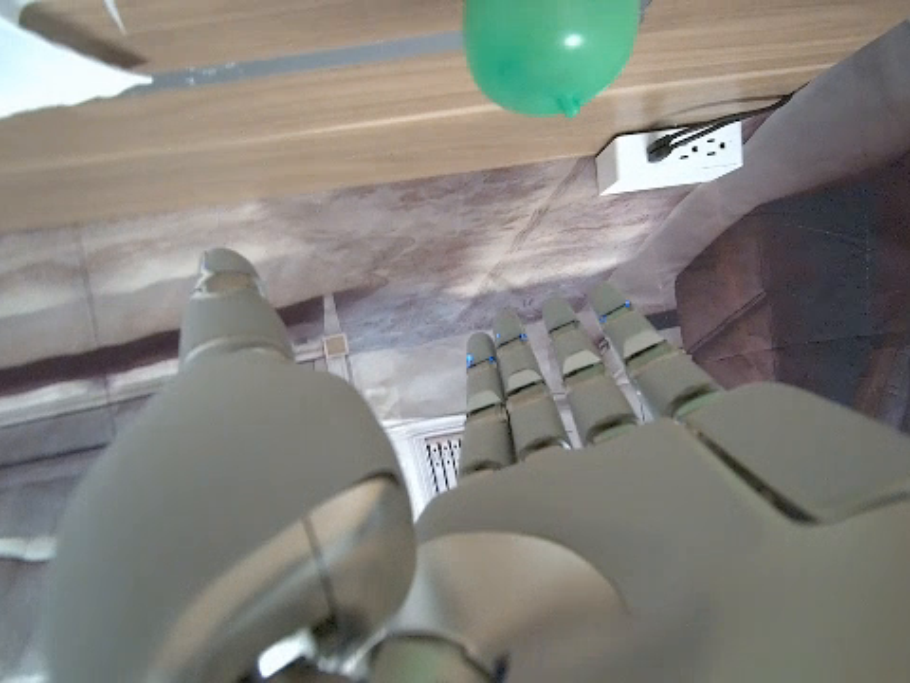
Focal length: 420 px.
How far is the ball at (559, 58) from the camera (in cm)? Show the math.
True size ~ 6.4 cm
Endpoints: (467, 58), (628, 58)
Apparent size = 628 - 467 = 161 px
Depth = focal length * true size / apparent size = 420 * 6.4 / 161 = 16.7 cm
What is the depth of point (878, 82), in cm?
50.5
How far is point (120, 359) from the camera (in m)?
0.538
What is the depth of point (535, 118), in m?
0.394
